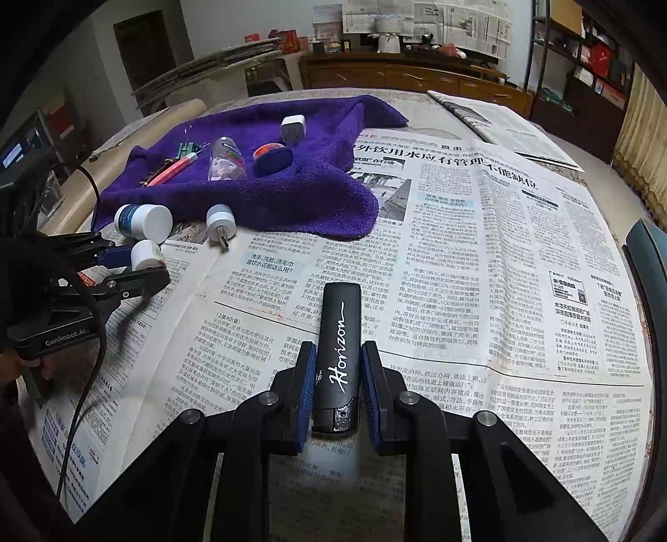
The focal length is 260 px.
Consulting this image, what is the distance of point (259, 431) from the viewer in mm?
63

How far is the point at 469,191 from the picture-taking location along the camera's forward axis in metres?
0.194

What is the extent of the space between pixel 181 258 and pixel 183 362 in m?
0.090

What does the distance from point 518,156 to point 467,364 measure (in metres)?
0.280

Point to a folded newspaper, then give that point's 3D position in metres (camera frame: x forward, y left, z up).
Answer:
[500,120], at (0.312, -0.280, 0.285)

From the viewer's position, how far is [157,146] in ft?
0.956

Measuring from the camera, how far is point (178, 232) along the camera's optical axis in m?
0.201

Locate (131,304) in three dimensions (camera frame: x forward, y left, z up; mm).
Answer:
(160, 169, -16)

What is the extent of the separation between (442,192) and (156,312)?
0.813ft

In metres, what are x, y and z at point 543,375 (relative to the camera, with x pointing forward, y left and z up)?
(0.108, -0.120, -0.052)

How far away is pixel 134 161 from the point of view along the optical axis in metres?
0.268

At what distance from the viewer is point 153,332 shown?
14.5 centimetres

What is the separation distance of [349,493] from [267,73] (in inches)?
93.75

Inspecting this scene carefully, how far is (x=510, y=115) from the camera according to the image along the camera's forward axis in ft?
1.110

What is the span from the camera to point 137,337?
0.144m

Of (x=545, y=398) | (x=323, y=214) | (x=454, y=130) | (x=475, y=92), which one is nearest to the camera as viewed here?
(x=545, y=398)

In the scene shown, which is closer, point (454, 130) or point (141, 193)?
point (141, 193)
